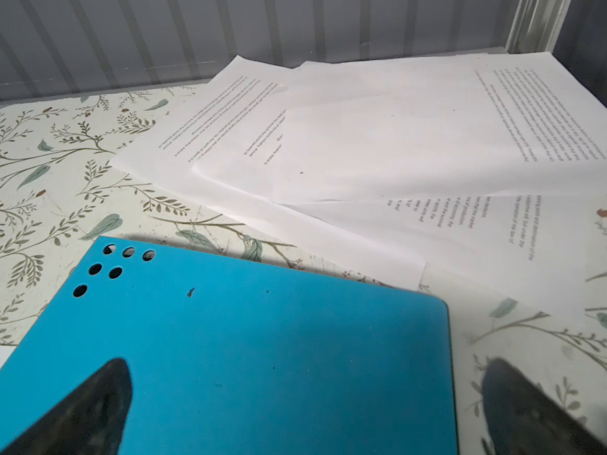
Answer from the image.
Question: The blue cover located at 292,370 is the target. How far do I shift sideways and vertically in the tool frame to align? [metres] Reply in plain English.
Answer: In the gripper frame, pointing the fingers straight at the blue cover located at 292,370 calls for a shift of 0.006 m to the left and 0.080 m down.

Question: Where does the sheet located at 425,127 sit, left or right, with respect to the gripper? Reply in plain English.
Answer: To grasp the sheet located at 425,127, the jaws have to slide right.

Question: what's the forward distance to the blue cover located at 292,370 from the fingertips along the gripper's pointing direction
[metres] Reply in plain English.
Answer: Projected onto the approach axis, the distance from the fingertips to the blue cover located at 292,370 comes to 0.061 m.

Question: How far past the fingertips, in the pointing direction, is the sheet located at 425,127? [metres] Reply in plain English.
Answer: The sheet located at 425,127 lies ahead of the gripper tips, along the gripper axis, by 0.246 m.

